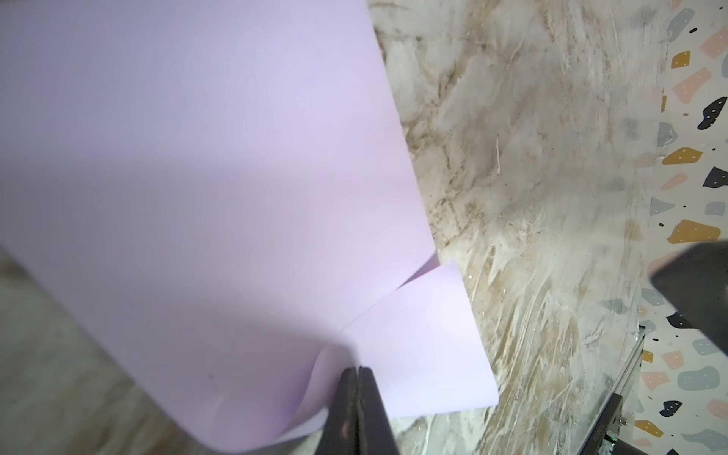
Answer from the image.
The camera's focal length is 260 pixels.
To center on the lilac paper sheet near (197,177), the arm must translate left.
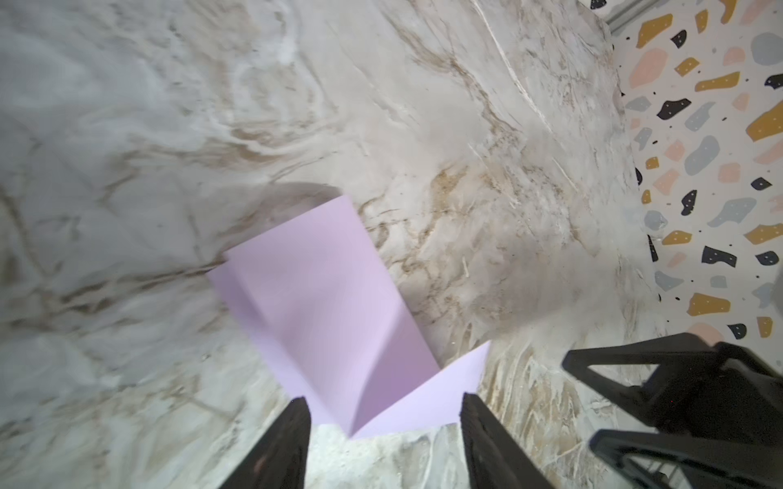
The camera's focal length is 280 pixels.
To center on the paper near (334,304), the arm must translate left.
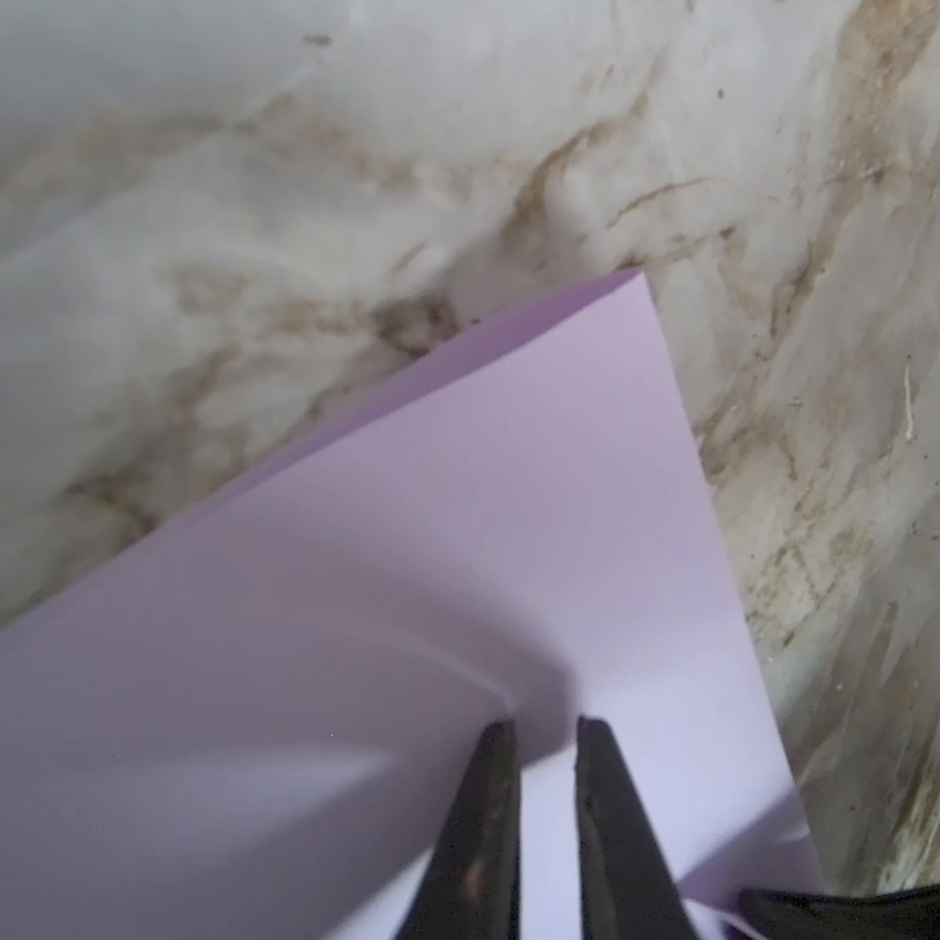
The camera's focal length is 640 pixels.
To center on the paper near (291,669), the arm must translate left.
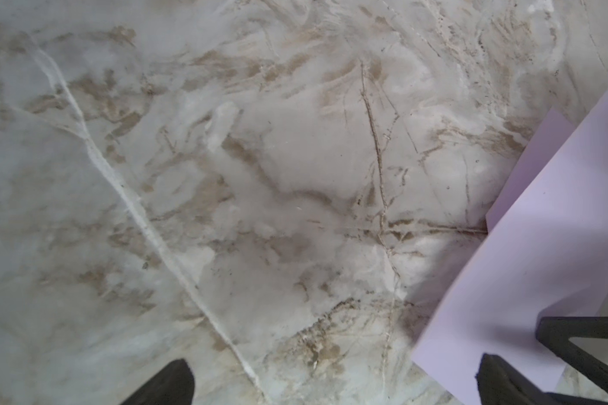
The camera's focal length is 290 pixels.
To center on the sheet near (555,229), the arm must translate right.
